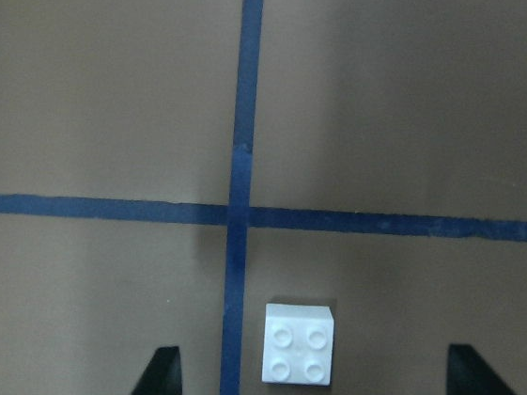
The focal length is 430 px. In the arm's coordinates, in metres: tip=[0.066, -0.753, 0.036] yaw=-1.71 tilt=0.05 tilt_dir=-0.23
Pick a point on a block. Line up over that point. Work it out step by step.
Block: pixel (300, 332)
Where the gripper would land: (311, 326)
Offset right in the image ≈ -0.005 m
Offset up in the image ≈ -0.002 m
Image right, in the arm's axes = (cos(yaw), sin(yaw)) = (cos(-1.71), sin(-1.71)) = (-0.139, -0.990)
Image up, in the arm's axes = (-sin(yaw), cos(yaw)) = (0.990, -0.139)
Move = offset right * image right + offset up * image up = -0.005 * (-0.139, -0.990) + (-0.002) * (0.990, -0.139) = (-0.001, 0.005) m
Goal = tip + move = (0.066, -0.753) + (-0.001, 0.005) = (0.065, -0.748) m
Distance to move = sqrt((-0.001)^2 + 0.005^2) = 0.005 m
Already lined up (within 0.02 m)? 0.005 < 0.02, so yes
